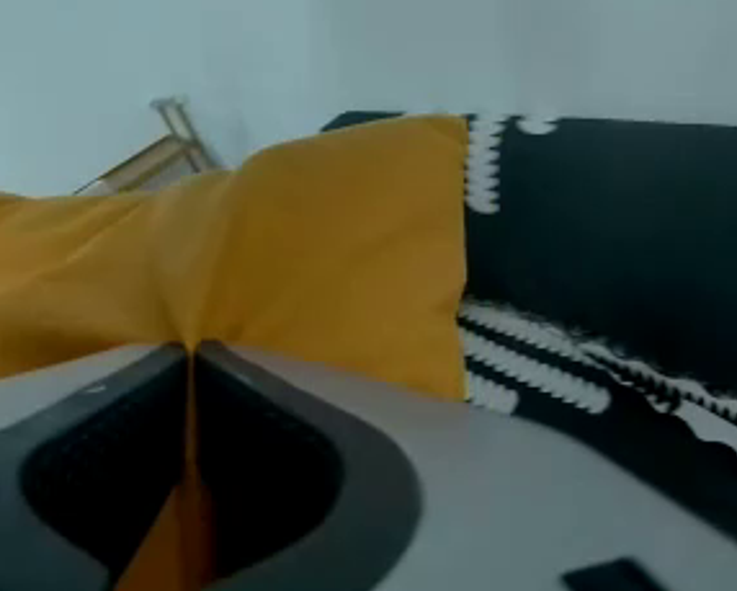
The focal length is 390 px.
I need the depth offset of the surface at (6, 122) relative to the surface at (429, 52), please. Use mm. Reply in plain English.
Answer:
by 193 mm
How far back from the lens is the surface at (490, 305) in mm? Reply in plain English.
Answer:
Maybe 657 mm.
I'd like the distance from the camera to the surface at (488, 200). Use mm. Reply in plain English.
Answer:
Around 558 mm.
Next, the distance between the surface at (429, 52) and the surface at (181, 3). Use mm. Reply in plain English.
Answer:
Approximately 680 mm.
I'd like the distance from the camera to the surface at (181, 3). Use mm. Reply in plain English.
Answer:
698 mm or so.
